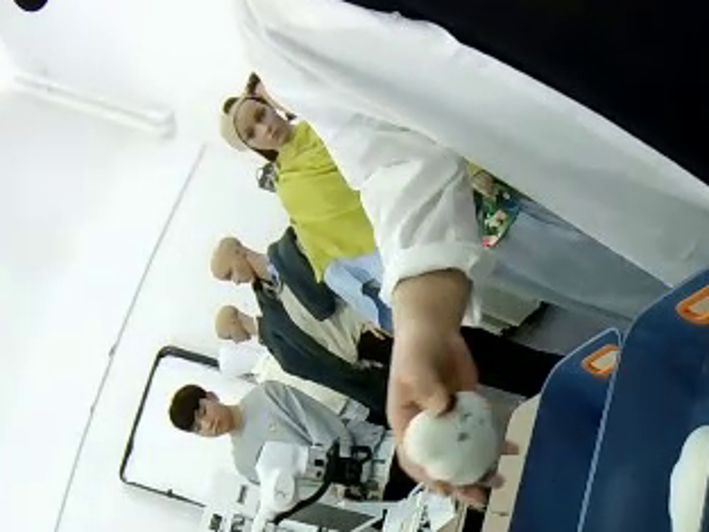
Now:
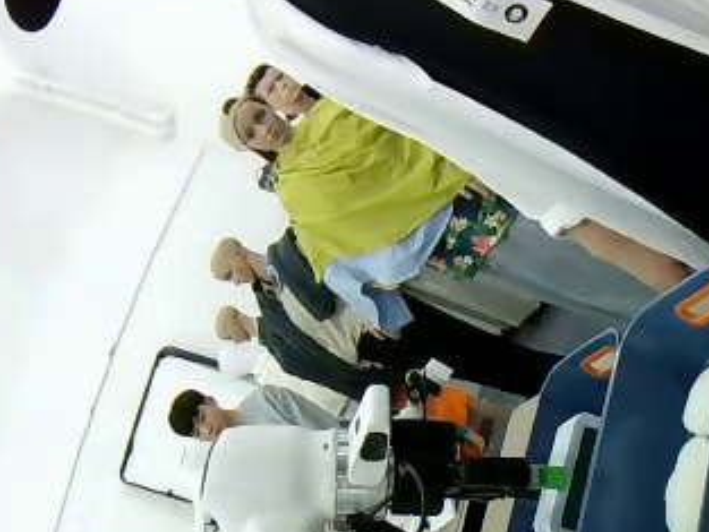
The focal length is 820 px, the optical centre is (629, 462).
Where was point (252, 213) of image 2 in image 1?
[252, 213]
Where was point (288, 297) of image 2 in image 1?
[288, 297]
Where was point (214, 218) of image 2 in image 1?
[214, 217]
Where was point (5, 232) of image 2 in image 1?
[5, 231]
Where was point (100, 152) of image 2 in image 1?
[101, 152]
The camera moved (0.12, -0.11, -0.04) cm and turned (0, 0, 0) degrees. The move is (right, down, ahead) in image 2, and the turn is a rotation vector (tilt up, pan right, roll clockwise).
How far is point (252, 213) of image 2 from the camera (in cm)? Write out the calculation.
In image 1: (252, 213)
Lens distortion: too large to triangulate
Depth by eye ~ 496.5 cm
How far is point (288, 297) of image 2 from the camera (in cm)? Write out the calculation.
In image 1: (288, 297)
Lens distortion: too large to triangulate
Depth by eye ~ 280.0 cm
